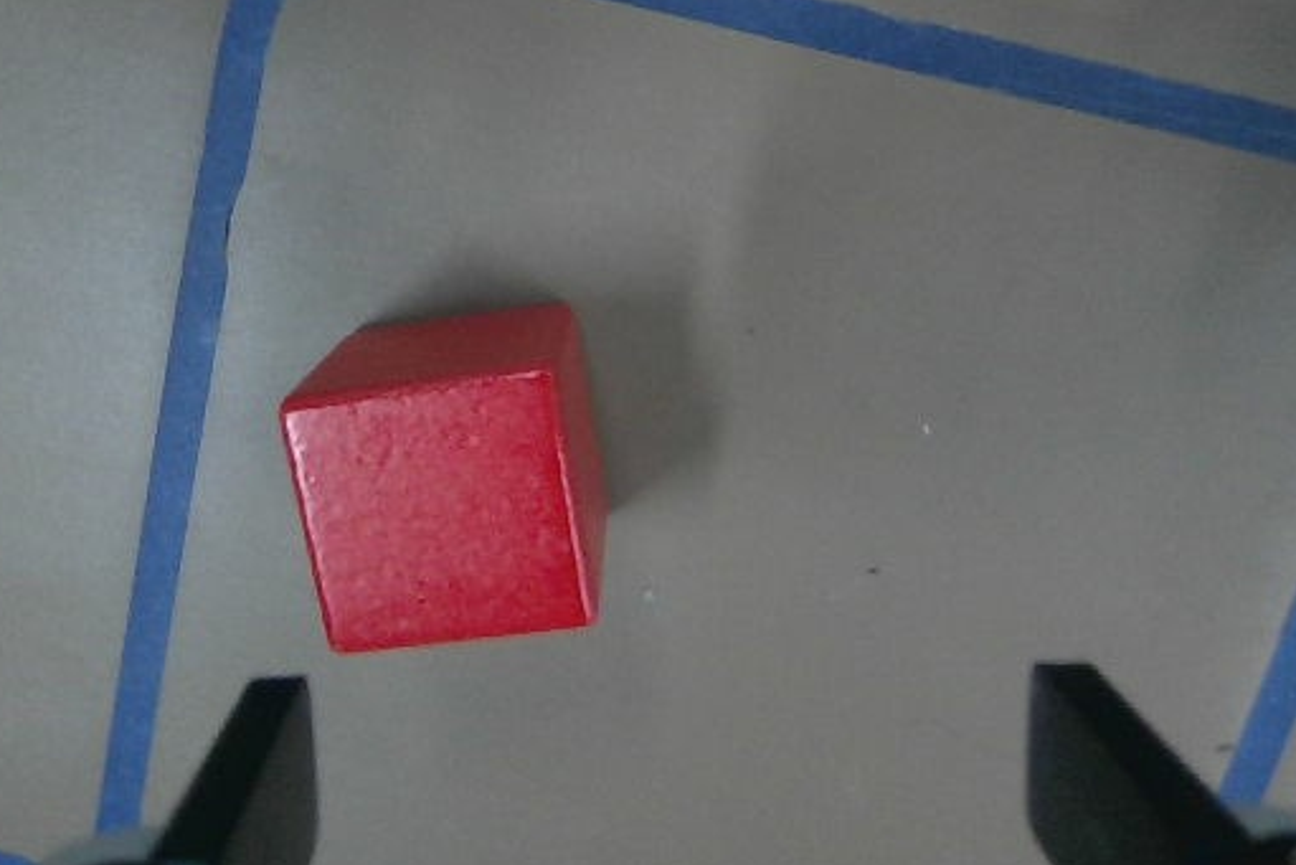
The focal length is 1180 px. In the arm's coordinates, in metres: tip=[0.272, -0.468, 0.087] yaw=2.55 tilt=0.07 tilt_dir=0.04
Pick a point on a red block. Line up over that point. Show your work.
Red block: pixel (445, 450)
Where the gripper would land: (659, 485)
Gap right in the picture ≈ -0.036 m
Gap up in the picture ≈ 0.023 m
Picture right, in the arm's axes = (cos(yaw), sin(yaw)) = (cos(2.55), sin(2.55)) = (-0.830, 0.558)
Picture up, in the arm's axes = (-sin(yaw), cos(yaw)) = (-0.558, -0.830)
Move = gap right × picture right + gap up × picture up = -0.036 × (-0.830, 0.558) + 0.023 × (-0.558, -0.830) = (0.017, -0.039) m
New position = tip + move = (0.272, -0.468) + (0.017, -0.039) = (0.289, -0.507) m
Length of the move = √(0.017² + (-0.039)²) = 0.043 m
Lined up before moving (within 0.02 m)? 0.043 ≥ 0.02, so no
